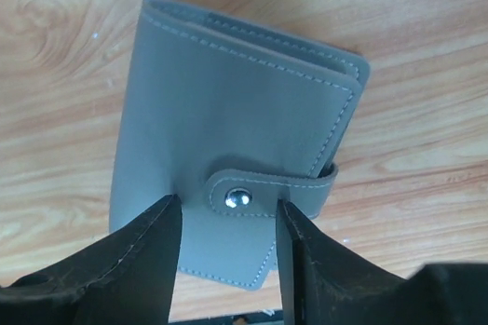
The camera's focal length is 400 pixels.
Looking at this frame, how far are the fingertips from the card holder at x=245, y=92?
4.3 centimetres
